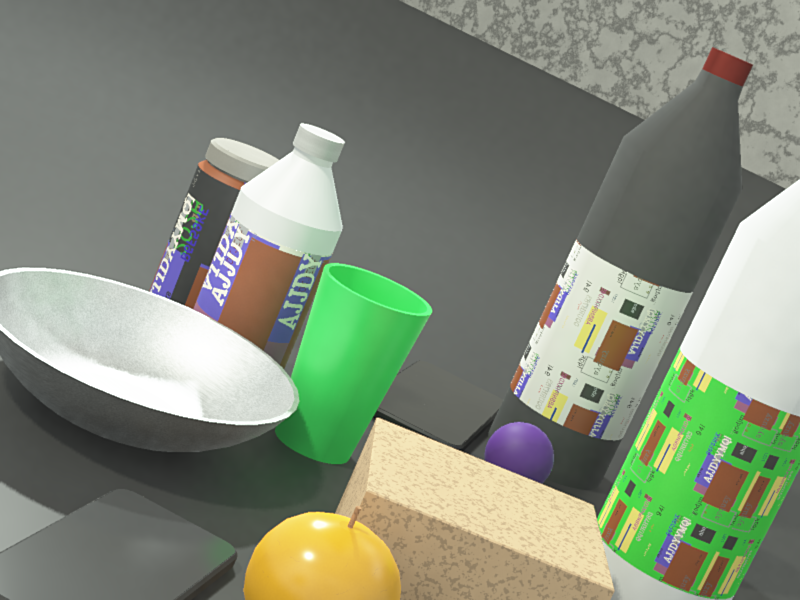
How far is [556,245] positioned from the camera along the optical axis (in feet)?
6.39

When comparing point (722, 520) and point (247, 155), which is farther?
point (247, 155)

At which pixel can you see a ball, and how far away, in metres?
(521, 451), 0.986 metres

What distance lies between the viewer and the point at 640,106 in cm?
456.9

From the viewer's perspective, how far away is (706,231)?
1.03 meters

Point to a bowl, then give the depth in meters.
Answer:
(137, 363), 0.923 meters

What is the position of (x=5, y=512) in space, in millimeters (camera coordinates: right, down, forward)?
(-181, 97, 704)

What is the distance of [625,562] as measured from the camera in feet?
2.80

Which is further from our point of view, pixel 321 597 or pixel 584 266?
pixel 584 266

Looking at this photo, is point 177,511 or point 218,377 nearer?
point 177,511

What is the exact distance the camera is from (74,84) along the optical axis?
1.67 m

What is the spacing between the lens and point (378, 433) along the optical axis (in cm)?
80.1

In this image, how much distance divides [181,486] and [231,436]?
0.04 m

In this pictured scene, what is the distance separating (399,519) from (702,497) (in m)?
0.20

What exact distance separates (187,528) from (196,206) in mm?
347

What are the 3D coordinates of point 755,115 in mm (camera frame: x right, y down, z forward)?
(1005, -522, 4346)

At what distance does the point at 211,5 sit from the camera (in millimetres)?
2861

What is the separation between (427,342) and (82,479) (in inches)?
21.09

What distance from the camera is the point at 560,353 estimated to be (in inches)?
41.34
